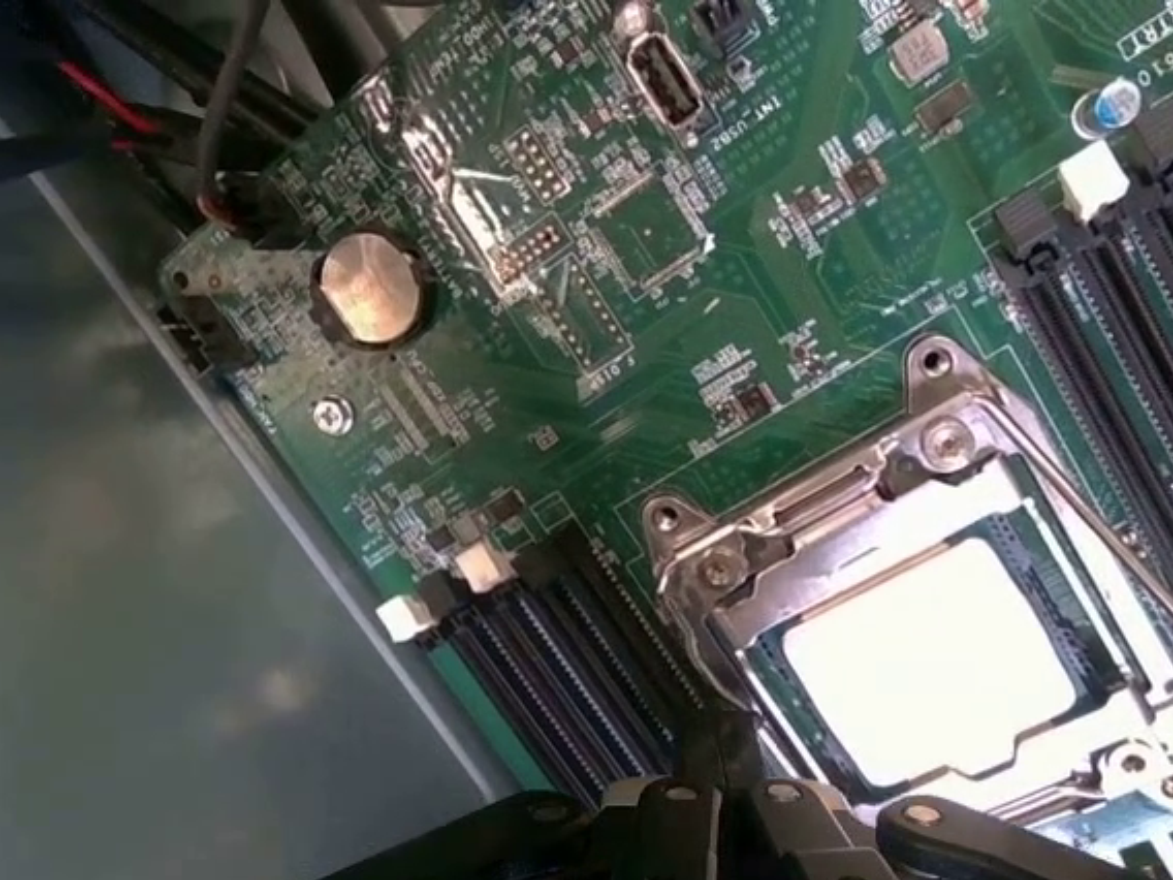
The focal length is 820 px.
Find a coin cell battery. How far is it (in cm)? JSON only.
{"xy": [368, 284], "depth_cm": 14.8}
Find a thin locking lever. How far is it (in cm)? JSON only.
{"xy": [1126, 556], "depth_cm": 14.0}
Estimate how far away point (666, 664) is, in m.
0.16
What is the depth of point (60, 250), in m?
0.15
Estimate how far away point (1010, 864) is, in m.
0.09
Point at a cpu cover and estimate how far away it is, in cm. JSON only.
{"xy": [870, 517], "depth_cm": 14.2}
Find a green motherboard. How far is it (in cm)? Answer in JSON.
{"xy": [601, 393], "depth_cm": 15.2}
